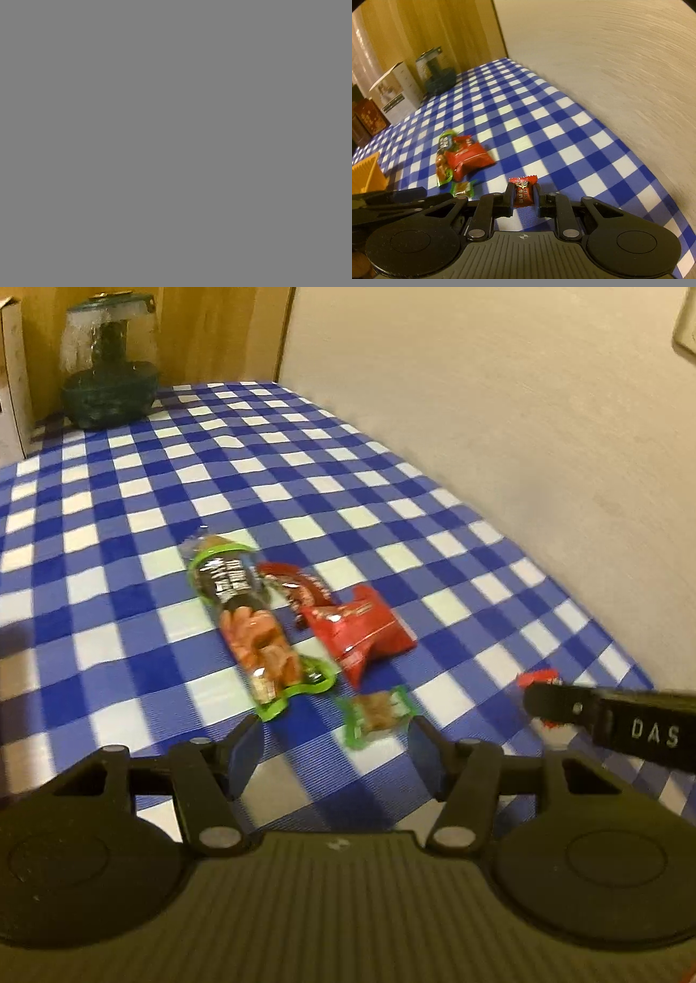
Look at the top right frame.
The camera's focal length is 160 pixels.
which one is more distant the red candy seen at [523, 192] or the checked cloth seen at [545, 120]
Probably the checked cloth.
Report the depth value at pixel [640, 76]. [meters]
Estimated at 0.13 meters.
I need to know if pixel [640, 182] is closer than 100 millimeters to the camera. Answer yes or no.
no
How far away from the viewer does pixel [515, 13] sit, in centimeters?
Looks like 33 centimeters.
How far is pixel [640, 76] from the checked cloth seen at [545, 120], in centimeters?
I'd say 17 centimeters.
